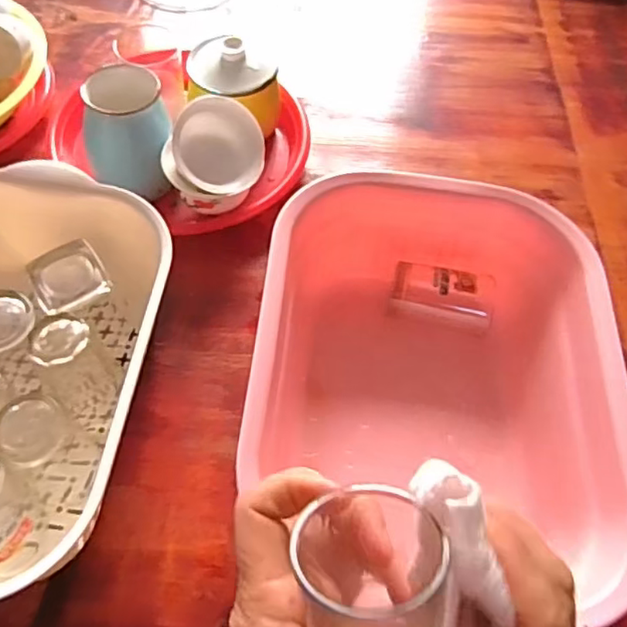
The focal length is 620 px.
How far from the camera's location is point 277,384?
42.1 cm

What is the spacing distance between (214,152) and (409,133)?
9.81 inches

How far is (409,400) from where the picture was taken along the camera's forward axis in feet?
1.70

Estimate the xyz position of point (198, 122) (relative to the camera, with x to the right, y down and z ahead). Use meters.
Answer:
(-0.099, -0.165, 0.514)

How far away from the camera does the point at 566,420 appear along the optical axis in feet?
1.45

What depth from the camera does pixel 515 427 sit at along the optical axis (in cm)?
48.9

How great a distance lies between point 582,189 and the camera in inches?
25.21

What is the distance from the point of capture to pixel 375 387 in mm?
523

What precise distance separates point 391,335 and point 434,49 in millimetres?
409

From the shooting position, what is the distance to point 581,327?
0.45 meters

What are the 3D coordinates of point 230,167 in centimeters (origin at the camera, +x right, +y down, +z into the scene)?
(-7.3, -13.0, 53.2)

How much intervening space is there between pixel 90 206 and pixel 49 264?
0.06 meters

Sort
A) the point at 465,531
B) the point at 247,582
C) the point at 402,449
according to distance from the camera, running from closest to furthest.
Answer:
the point at 465,531
the point at 247,582
the point at 402,449

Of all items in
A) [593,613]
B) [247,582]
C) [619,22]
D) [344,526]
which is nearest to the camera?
[247,582]

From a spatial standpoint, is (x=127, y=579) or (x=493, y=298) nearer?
(x=127, y=579)

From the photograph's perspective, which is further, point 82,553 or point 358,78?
point 358,78

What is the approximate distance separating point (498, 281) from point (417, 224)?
0.263 ft

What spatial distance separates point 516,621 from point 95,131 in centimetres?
47.1

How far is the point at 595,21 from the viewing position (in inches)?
31.21

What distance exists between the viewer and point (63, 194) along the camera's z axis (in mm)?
465

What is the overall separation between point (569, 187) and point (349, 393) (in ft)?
1.08

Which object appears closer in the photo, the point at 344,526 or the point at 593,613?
the point at 344,526

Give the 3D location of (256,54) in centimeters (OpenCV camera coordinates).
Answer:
(-7.0, -31.7, 72.5)
